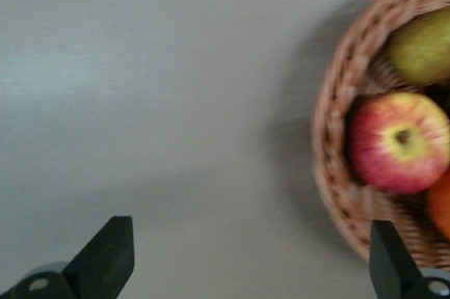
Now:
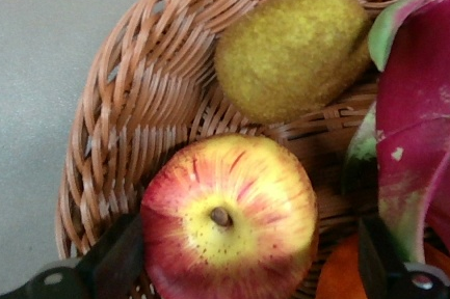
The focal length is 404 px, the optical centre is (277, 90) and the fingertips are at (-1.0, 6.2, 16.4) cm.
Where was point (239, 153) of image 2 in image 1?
[414, 101]
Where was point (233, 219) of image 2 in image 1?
[411, 137]
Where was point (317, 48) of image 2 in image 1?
out of view
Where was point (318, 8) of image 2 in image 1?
out of view
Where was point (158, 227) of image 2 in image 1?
[369, 140]
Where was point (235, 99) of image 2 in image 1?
[405, 71]
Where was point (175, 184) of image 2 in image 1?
[378, 117]
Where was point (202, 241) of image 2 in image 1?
[394, 148]
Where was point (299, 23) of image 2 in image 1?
out of view
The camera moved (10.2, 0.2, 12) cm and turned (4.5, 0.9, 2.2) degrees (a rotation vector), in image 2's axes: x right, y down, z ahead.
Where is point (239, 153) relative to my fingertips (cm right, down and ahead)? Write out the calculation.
In image 1: (414, 101)
Lens distortion: small
Corrected for the turn = (414, 101) rotated by (-4.5, -0.9, -2.2) degrees = (409, 128)
Shift in x = 409 - 239 = 170 px
Pixels from centre = 409 - 277 = 132 px
Depth = (focal length × move right - pixels from centre × move ahead) / shift = (404 × 10.2 - 132 × 12) / 170 = (4120.8 - 1584) / 170 = 2536.8 / 170 = 14.9 cm
Right of the camera = (x - centre x) × depth / focal length = (239 - 277) × 14.9 / 404 = -1.4 cm
Down from the camera = (y - centre y) × depth / focal length = (153 - 90) × 14.9 / 404 = 2.3 cm
From the fingertips = (right, down, depth) - fingertips = (-1.4, 2.3, 14.9) - (-1.0, 6.2, 16.4) = (-0.4, -3.9, -1.5) cm
Between the fingers? no
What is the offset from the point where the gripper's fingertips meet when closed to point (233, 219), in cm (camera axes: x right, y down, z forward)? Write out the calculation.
In image 1: (411, 137)
Lens distortion: small
Corrected for the turn = (411, 137) rotated by (-4.5, -0.9, -2.2) degrees = (408, 164)
Shift in x = 408 - 233 = 175 px
Pixels from centre = 408 - 277 = 131 px
Depth = (focal length × move right - pixels from centre × move ahead) / shift = (404 × 10.2 - 131 × 12) / 175 = (4120.8 - 1572) / 175 = 2548.8 / 175 = 14.6 cm
Right of the camera = (x - centre x) × depth / focal length = (233 - 277) × 14.6 / 404 = -1.6 cm
Down from the camera = (y - centre y) × depth / focal length = (219 - 90) × 14.6 / 404 = 4.7 cm
From the fingertips = (right, down, depth) - fingertips = (-1.6, 4.7, 14.6) - (-1.0, 6.2, 16.4) = (-0.6, -1.5, -1.8) cm
Between the fingers? maybe
